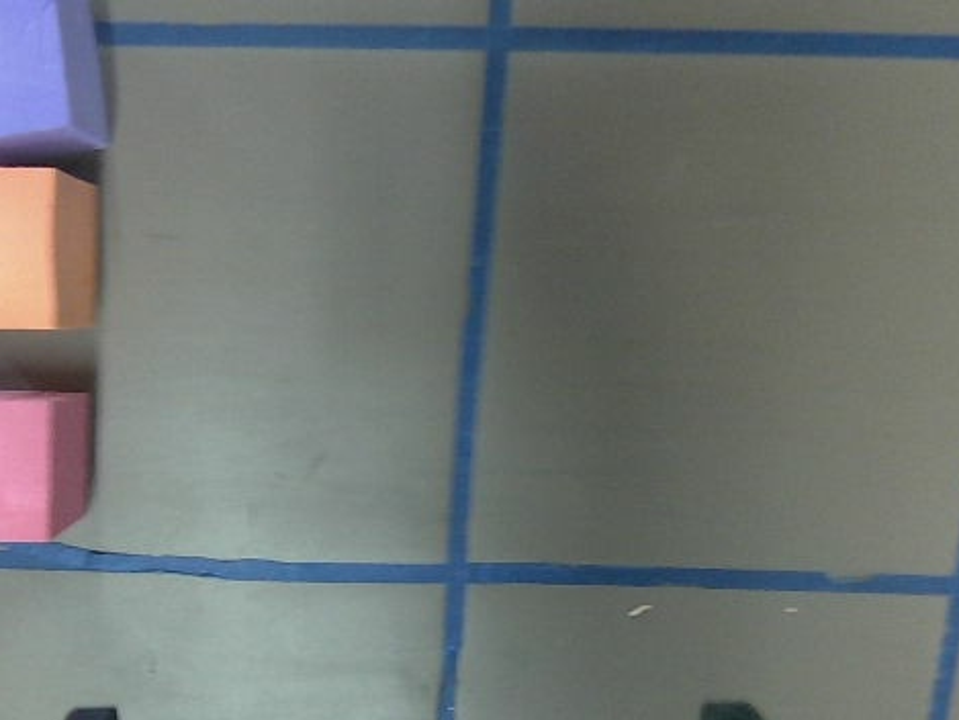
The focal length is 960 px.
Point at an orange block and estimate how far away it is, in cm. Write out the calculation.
Location: (3, 236)
Edges: (3, 168), (3, 328)
Size in the image = 328 - 168 = 160 px
Real size ~ 6.2 cm
Depth = focal length * real size / size in the image = 960 * 6.2 / 160 = 37.2 cm
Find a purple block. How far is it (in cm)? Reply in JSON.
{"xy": [7, 70], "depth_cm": 35.7}
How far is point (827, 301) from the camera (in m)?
0.429
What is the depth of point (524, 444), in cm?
44.5
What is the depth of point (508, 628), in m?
0.463
